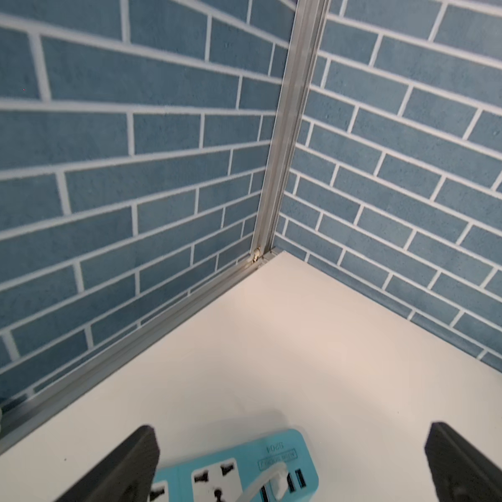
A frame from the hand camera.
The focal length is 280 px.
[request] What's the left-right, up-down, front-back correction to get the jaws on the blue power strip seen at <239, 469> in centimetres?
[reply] Along the gripper's own axes, the blue power strip seen at <239, 469> is offset from the fingertips by 4.4 cm to the left, 15.6 cm down and 7.5 cm forward.
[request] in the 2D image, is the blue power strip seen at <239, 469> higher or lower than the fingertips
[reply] The blue power strip seen at <239, 469> is lower in the 2D image.
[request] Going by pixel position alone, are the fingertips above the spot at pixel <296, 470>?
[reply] Yes.
